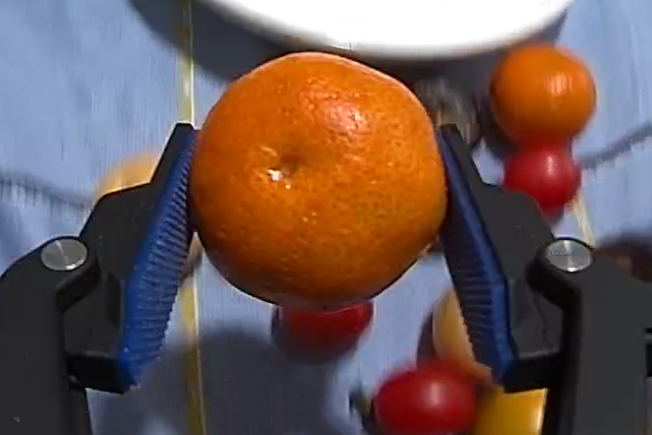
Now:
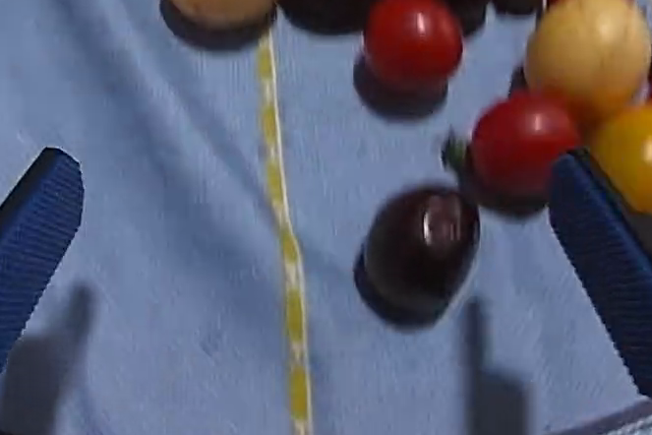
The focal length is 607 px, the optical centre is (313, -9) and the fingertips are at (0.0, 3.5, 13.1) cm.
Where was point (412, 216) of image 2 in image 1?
out of view
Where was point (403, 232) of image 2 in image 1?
out of view
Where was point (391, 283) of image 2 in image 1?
out of view
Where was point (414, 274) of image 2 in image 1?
out of view
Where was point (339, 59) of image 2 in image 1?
[258, 310]
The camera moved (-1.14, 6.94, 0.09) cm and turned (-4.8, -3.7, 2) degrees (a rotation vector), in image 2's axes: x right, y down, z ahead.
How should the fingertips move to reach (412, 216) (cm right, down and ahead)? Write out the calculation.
In image 1: out of view, so can't triangulate
Estimated depth ≈ 13.2 cm
Right of the camera ≈ 2.3 cm
Down from the camera ≈ 5.2 cm
From the fingertips = (right, down, depth) − fingertips = (2.3, 5.2, 13.2) − (0.0, 3.5, 13.1) = (2.3, 1.7, 0.1) cm
Between the fingers? maybe
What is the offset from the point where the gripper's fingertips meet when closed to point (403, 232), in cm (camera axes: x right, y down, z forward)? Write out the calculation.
In image 1: out of view, so can't triangulate
Estimated depth ≈ 13.1 cm
Right of the camera ≈ 2.1 cm
Down from the camera ≈ 5.6 cm
From the fingertips = (right, down, depth) − fingertips = (2.1, 5.6, 13.1) − (0.0, 3.5, 13.1) = (2.1, 2.1, 0.0) cm
Between the fingers? no
